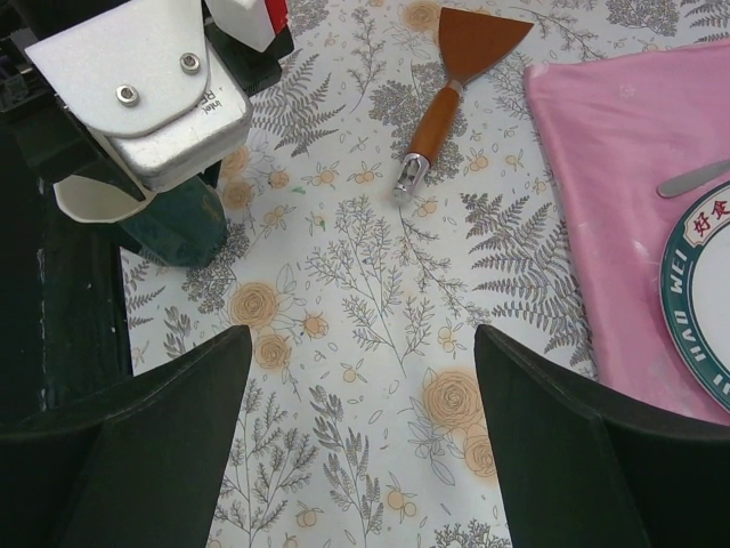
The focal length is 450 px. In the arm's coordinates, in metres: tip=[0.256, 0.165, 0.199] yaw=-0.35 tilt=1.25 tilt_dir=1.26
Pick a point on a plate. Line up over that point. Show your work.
Plate: at (696, 263)
Spot straight below the gripper: (396, 400)
Offset right in the picture ≈ 0.215 m
Offset up in the picture ≈ 0.088 m
Picture right, in the arm's axes = (cos(yaw), sin(yaw)) = (cos(-0.35), sin(-0.35)) = (0.939, -0.343)
Picture up, in the arm's axes = (-sin(yaw), cos(yaw)) = (0.343, 0.939)
Move = offset right * picture right + offset up * picture up = 0.215 * (0.939, -0.343) + 0.088 * (0.343, 0.939) = (0.232, 0.009) m
Goal = tip + move = (0.256, 0.165) + (0.232, 0.009) = (0.488, 0.174) m
Length of the move = sqrt(0.232^2 + 0.009^2) = 0.232 m
Lined up to begin with (within 0.02 m)? 0.232 >= 0.02, so no
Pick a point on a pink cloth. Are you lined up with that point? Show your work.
Pink cloth: at (627, 122)
Spot straight below the gripper: (396, 400)
Offset right in the picture ≈ 0.195 m
Offset up in the picture ≈ 0.214 m
Picture right, in the arm's axes = (cos(yaw), sin(yaw)) = (cos(-0.35), sin(-0.35)) = (0.939, -0.343)
Picture up, in the arm's axes = (-sin(yaw), cos(yaw)) = (0.343, 0.939)
Move = offset right * picture right + offset up * picture up = 0.195 * (0.939, -0.343) + 0.214 * (0.343, 0.939) = (0.257, 0.134) m
Goal = tip + move = (0.256, 0.165) + (0.257, 0.134) = (0.513, 0.299) m
Length of the move = sqrt(0.257^2 + 0.134^2) = 0.290 m
Lined up (within 0.02 m)? 0.290 >= 0.02, so no
